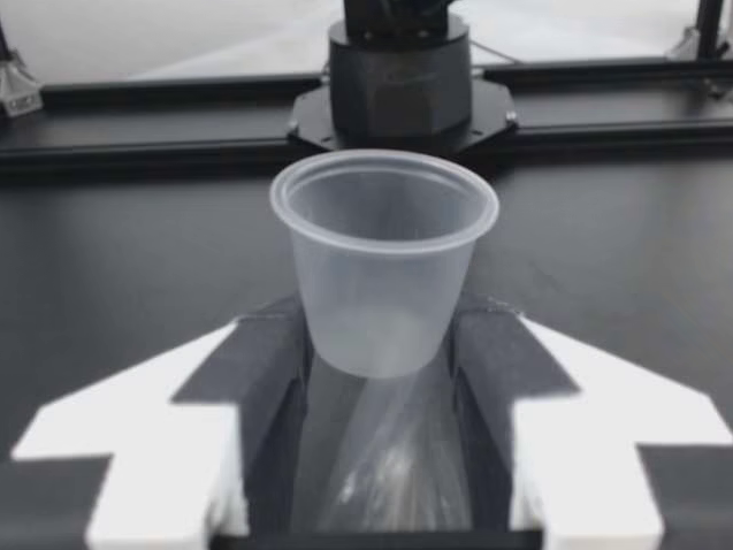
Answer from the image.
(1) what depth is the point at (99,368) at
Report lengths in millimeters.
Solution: approximately 418 millimeters
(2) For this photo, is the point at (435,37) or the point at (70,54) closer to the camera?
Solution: the point at (435,37)
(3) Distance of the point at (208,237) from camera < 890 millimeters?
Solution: yes
